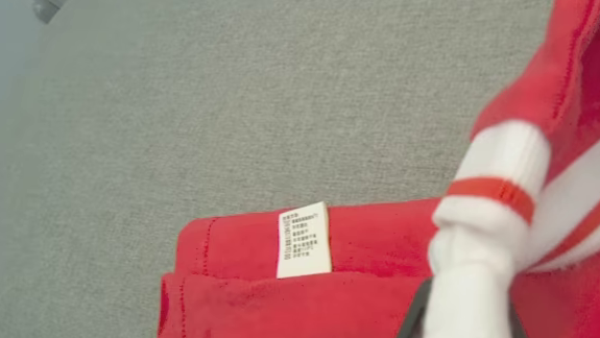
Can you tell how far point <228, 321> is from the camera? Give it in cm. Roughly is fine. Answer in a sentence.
Relative to the camera, point <228, 321> sits at a depth of 23 cm.
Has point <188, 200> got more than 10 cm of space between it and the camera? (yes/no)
Yes.
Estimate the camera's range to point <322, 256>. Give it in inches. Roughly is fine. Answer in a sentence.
From where the picture was taken, point <322, 256> is about 9 in away.
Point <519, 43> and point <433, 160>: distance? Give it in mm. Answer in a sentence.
Measured point to point, point <519, 43> and point <433, 160> are 70 mm apart.
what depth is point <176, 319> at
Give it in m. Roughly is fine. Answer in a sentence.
Point <176, 319> appears at a camera distance of 0.25 m.
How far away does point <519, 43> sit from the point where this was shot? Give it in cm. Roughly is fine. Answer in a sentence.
Relative to the camera, point <519, 43> sits at a depth of 24 cm.
